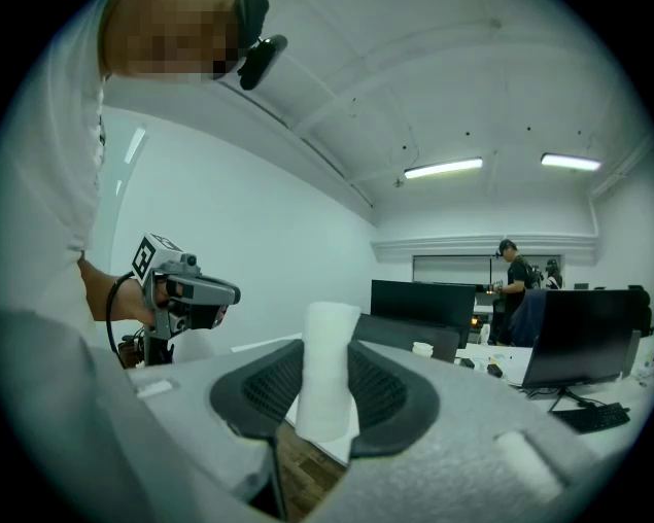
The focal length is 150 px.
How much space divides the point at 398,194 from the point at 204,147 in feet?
13.298

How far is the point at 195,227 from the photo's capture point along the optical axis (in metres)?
1.166

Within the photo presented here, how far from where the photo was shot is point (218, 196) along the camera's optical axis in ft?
4.304

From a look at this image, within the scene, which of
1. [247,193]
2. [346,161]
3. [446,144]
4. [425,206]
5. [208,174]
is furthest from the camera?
[425,206]

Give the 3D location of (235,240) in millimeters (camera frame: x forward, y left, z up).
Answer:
(1462, 945, 218)

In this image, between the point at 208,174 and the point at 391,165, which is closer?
the point at 208,174

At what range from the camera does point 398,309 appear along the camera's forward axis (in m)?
0.912

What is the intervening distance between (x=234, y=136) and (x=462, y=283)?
16.654ft

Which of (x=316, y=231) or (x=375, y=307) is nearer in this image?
(x=375, y=307)

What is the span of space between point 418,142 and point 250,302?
11.479 feet

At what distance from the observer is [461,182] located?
259.2cm

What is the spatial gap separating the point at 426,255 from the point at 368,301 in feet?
6.092

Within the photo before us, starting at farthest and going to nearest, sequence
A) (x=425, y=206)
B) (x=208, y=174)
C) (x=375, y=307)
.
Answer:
(x=425, y=206), (x=208, y=174), (x=375, y=307)

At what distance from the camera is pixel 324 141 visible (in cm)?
246.6

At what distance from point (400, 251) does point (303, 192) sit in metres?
2.841

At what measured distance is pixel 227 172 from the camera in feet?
4.417

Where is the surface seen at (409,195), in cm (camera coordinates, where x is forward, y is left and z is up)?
(356.0, -212.7, 172.1)

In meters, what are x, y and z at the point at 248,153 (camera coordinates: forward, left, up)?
(1.502, 0.922, 1.267)

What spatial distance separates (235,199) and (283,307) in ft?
4.541

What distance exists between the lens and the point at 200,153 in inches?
43.68

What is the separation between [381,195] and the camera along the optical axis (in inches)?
151.59

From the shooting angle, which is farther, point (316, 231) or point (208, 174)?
point (316, 231)

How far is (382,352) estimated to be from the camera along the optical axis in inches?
3.03
